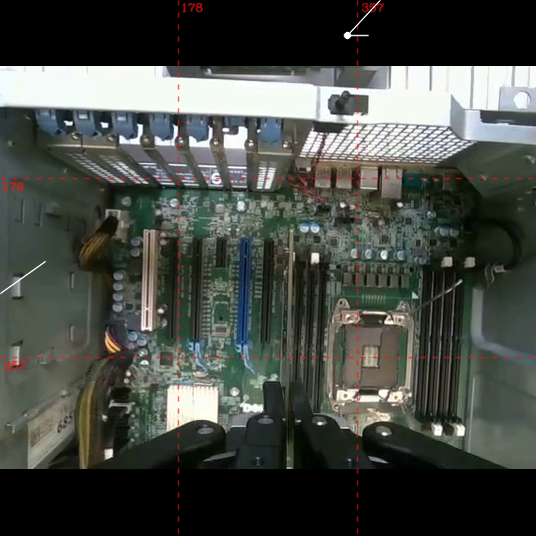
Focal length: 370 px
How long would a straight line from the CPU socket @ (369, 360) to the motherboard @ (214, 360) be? roughly 13.9 cm
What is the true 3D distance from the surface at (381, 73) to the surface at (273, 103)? Approximately 23.0 cm.
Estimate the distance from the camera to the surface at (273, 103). 17.8 cm, roughly.
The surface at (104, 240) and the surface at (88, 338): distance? They're about 9.0 cm apart.
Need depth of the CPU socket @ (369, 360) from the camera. 33.3 cm, roughly.
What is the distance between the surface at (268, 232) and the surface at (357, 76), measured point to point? Looks like 15.4 cm.
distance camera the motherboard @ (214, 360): Somewhere near 32.7 cm.
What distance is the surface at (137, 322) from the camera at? 31.7 cm.
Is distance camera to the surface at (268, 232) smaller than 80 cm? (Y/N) Y.
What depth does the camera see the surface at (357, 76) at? The camera is 32.5 cm from the surface at (357, 76).
